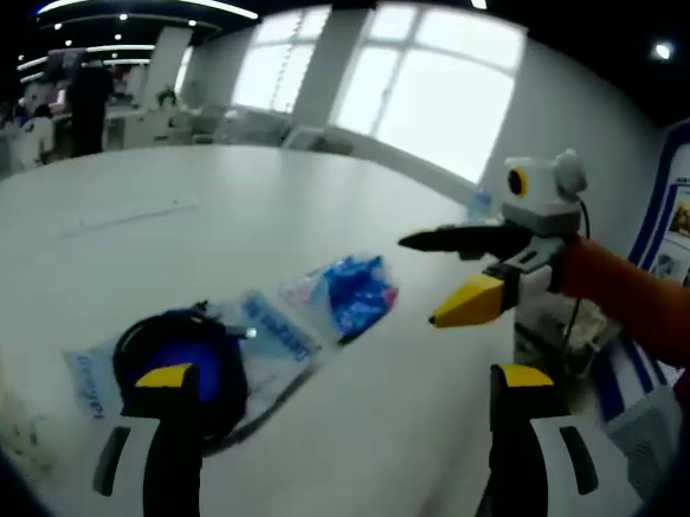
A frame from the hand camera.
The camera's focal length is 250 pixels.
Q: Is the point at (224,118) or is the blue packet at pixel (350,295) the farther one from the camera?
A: The point at (224,118).
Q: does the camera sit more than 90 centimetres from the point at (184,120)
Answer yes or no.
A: Yes.
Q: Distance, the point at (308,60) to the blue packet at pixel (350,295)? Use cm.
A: 343 centimetres.
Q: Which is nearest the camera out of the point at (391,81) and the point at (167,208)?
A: The point at (167,208).
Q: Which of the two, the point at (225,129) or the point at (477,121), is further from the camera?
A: The point at (225,129).
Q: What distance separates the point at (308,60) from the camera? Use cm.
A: 248 centimetres.
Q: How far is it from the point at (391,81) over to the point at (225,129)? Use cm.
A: 179 centimetres.
